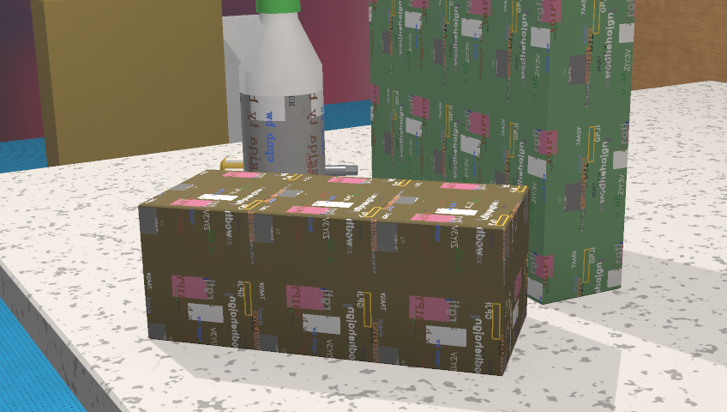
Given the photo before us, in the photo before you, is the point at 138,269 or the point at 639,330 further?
the point at 138,269

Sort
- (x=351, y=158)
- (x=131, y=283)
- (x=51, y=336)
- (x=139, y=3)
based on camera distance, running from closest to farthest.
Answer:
(x=51, y=336) → (x=131, y=283) → (x=351, y=158) → (x=139, y=3)

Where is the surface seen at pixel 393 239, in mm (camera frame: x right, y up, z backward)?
(14, -15, -472)

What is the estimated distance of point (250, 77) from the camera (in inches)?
26.64

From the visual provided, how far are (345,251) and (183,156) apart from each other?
0.510 meters

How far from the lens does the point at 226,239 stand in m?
0.498

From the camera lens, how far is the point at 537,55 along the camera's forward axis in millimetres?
536

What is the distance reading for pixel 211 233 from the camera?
500 millimetres

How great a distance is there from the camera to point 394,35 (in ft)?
2.216

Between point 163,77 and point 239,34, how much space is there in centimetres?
51.9

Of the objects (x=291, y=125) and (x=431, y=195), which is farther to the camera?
(x=291, y=125)

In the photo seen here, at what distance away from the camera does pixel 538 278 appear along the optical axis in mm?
562

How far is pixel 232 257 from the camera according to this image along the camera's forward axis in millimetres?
500

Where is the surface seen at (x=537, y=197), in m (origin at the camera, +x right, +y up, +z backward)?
(0.095, 0.004, -0.553)

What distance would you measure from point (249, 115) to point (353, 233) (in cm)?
23.3

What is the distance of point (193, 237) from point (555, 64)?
208 millimetres

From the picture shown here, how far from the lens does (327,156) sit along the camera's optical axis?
3.107ft
